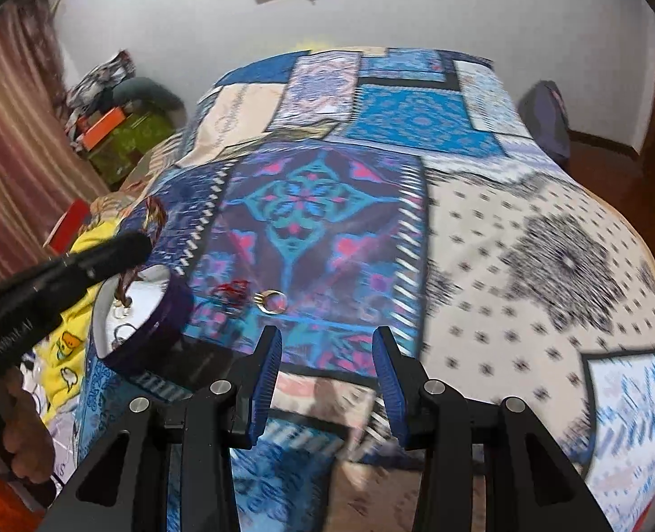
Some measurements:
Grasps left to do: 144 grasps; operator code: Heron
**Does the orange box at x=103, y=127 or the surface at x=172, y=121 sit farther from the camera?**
surface at x=172, y=121

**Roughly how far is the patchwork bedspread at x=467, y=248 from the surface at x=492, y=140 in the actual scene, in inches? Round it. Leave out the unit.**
13

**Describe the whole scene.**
A bed is covered with a blue, cream and white patchwork-patterned spread, with a gold-coloured ring, a small red item and a round purple-rimmed container on it. Black gripper jaws reach in from the bottom, and part of a hand shows at the left. Behind are a striped curtain, a pile of belongings and a pale wall.

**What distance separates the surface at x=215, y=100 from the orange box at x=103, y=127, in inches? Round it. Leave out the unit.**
43

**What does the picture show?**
Black gripper jaws with blue pads reach over a patchwork-patterned bedspread with a few small items on it.

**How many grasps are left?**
144 grasps

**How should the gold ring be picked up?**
Pinch it gently by its band, taking care not to snag the fabric underneath.

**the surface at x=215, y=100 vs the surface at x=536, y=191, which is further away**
surface at x=215, y=100

